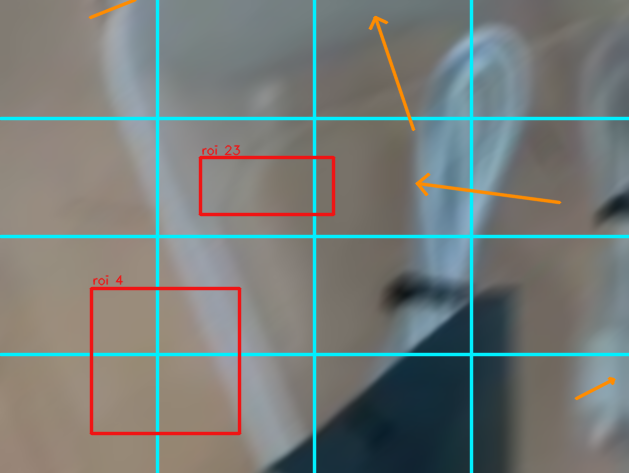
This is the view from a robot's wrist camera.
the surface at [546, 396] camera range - 8.1 inches
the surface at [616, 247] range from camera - 8.0 inches
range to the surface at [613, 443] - 7.9 inches
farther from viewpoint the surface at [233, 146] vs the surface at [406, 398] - the surface at [233, 146]
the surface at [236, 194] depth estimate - 8.7 inches
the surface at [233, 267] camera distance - 8.5 inches
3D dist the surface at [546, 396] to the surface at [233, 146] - 3.7 inches
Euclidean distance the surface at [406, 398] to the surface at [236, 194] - 5.8 inches
